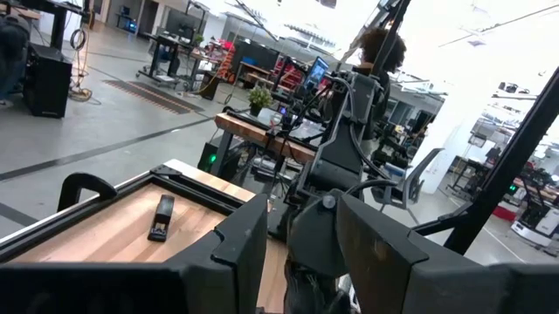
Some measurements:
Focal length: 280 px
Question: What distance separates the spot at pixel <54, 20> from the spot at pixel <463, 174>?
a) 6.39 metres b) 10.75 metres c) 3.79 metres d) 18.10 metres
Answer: a) 6.39 metres

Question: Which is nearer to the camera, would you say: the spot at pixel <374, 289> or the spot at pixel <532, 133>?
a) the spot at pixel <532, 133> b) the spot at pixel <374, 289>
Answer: b) the spot at pixel <374, 289>

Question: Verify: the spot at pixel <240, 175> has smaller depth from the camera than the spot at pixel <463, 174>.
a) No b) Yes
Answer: b) Yes

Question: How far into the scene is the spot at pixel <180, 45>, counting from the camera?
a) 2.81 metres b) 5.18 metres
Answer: b) 5.18 metres

